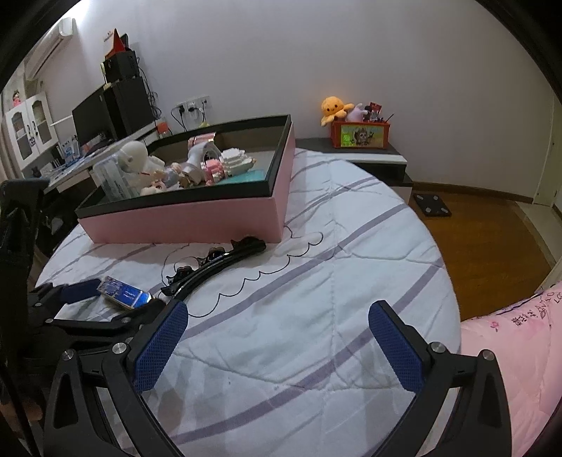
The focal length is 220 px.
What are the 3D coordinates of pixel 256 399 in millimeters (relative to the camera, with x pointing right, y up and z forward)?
(-11, -84, 93)

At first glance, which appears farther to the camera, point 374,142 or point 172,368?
point 374,142

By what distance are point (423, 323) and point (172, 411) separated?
6.39 inches

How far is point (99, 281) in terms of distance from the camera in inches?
6.28

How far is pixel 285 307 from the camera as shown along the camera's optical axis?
0.439 feet

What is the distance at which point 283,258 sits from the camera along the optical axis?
164 mm

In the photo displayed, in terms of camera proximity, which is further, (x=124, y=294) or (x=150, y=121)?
(x=150, y=121)

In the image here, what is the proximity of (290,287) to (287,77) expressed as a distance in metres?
1.271

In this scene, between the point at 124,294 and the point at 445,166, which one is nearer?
the point at 124,294

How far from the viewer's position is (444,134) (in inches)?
40.74

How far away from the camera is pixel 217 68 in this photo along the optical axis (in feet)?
3.077

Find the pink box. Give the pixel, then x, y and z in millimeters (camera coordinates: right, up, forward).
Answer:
(185,218), at (-78, 19, 173)

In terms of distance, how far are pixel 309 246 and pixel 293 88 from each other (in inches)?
48.31

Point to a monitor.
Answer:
[93, 116]

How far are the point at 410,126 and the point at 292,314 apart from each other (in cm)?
150.0

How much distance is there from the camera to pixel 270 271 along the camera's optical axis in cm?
15.7

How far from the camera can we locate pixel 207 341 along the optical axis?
12.2 centimetres

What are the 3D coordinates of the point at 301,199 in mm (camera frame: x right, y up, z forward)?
(25, 42, 216)

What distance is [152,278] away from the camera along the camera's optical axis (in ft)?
0.547
